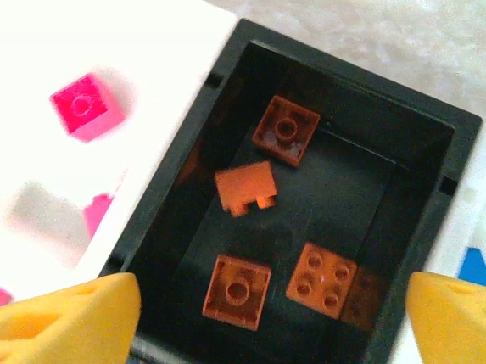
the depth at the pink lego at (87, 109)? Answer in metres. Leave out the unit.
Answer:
0.212
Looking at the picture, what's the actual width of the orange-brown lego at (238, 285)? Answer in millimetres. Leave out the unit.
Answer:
32
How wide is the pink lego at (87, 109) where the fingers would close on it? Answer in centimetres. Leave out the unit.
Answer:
3.4
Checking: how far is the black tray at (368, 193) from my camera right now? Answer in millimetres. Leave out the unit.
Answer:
214
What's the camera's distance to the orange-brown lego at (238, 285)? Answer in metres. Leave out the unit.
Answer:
0.189
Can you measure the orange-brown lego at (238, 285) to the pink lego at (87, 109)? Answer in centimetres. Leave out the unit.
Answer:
14.5
